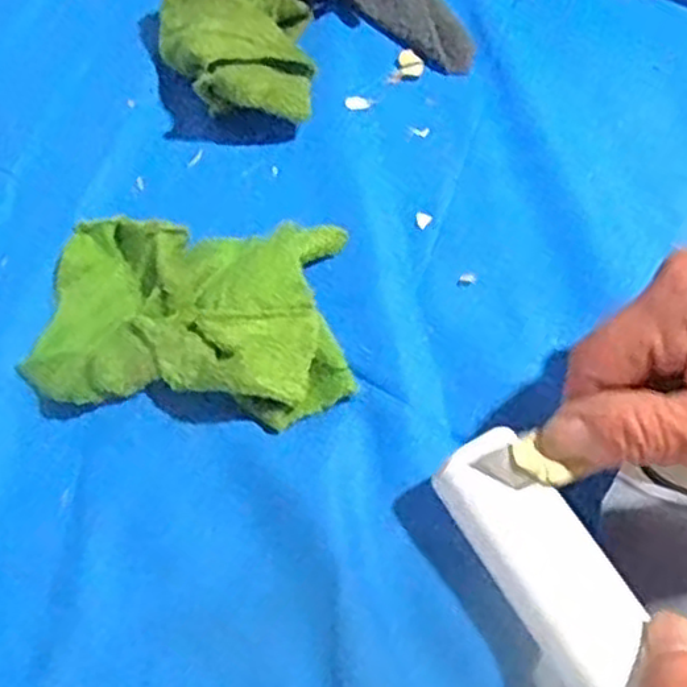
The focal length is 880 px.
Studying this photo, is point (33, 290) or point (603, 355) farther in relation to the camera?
point (33, 290)

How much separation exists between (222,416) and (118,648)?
0.093 m

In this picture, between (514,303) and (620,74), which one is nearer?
(514,303)

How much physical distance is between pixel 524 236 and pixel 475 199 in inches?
1.13

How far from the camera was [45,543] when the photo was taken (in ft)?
1.104

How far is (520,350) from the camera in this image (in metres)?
0.357

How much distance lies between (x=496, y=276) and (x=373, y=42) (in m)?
0.144

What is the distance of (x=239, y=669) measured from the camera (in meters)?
0.312

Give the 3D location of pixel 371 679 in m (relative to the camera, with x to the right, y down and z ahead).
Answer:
(0.009, 0.115, 0.302)

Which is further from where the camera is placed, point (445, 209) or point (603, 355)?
point (445, 209)

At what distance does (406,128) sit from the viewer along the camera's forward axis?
41.1 centimetres

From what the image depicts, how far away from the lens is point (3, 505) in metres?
0.345

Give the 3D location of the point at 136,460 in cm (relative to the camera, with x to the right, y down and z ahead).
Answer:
(-8.1, 4.6, 34.6)

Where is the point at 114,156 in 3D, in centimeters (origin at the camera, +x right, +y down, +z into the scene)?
(-10.8, -8.8, 41.3)

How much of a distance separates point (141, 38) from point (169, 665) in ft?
0.991

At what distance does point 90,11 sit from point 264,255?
0.190 meters

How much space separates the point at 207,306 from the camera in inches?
13.91

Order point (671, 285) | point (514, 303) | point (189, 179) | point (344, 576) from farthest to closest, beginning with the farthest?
point (189, 179)
point (514, 303)
point (344, 576)
point (671, 285)

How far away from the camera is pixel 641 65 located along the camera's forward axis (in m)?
0.422

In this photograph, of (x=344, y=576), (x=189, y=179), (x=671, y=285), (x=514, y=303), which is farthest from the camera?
(x=189, y=179)

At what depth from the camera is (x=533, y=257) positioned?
377 mm

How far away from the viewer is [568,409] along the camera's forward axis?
0.966 feet

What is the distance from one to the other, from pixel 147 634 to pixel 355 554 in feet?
0.263
